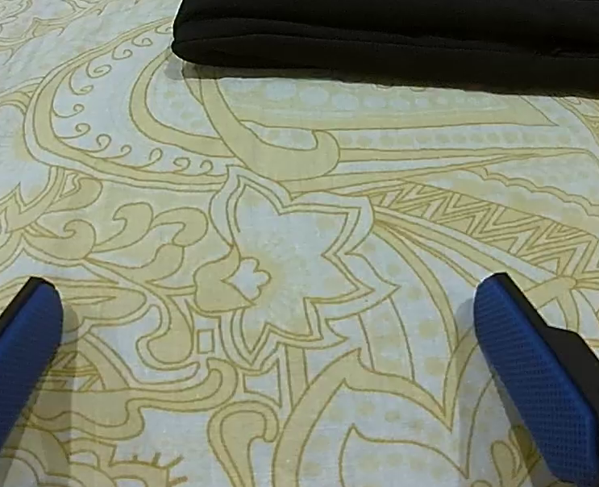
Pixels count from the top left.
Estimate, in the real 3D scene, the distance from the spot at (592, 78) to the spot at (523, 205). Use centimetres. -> Approx. 7.9 centimetres
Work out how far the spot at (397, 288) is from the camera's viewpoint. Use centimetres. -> Approx. 12.1 centimetres
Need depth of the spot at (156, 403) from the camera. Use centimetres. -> Approx. 10.2 centimetres
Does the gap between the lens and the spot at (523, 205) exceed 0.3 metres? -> No
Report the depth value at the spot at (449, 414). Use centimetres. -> Approx. 10.3 centimetres
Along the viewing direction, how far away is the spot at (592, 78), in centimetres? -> Approx. 16.6 centimetres
